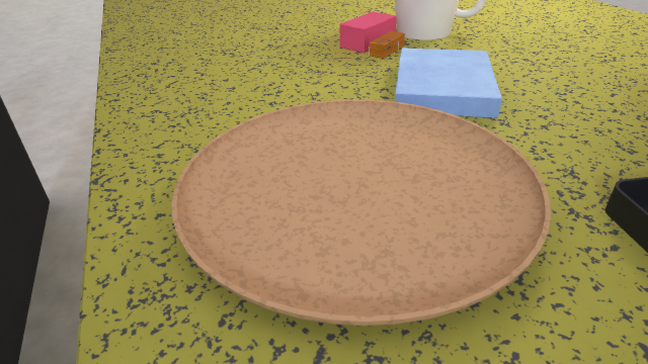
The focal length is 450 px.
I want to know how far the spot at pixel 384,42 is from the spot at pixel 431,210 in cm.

Approx. 31.5 centimeters

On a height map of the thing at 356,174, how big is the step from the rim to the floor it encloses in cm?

Approx. 1.4 centimeters

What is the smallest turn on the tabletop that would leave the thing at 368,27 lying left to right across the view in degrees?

Approx. 50°

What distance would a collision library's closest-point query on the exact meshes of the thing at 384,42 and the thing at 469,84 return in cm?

Approx. 2.8 centimeters

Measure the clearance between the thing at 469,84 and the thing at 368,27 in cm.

Approx. 6.0 centimeters

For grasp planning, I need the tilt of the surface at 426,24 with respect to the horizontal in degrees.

Approx. 83°

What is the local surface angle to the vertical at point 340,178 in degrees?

Approx. 90°

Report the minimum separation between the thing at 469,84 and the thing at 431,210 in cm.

Approx. 1.4 centimeters

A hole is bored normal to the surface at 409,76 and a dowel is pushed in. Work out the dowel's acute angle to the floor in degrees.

Approx. 90°

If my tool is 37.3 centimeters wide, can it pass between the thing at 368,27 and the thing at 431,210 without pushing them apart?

Nope

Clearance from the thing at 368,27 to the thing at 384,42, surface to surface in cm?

Approx. 0.7 centimeters

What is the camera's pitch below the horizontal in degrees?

Approx. 35°

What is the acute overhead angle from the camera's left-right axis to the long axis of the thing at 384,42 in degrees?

Approx. 55°

